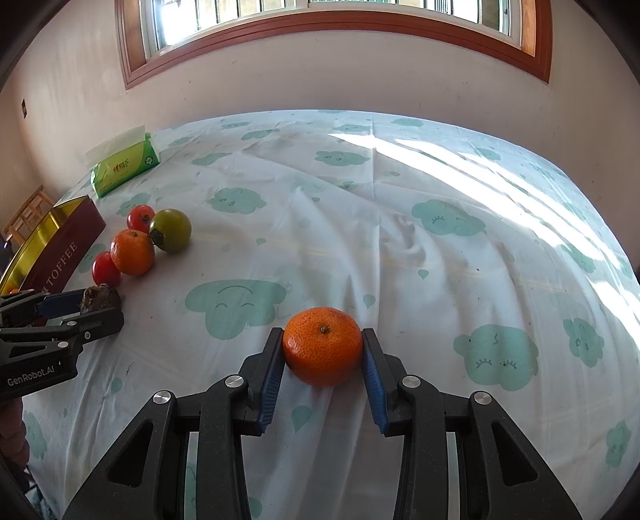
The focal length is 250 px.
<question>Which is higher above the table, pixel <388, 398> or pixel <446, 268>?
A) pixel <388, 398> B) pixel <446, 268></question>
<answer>A</answer>
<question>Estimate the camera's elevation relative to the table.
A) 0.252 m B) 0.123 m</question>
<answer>B</answer>
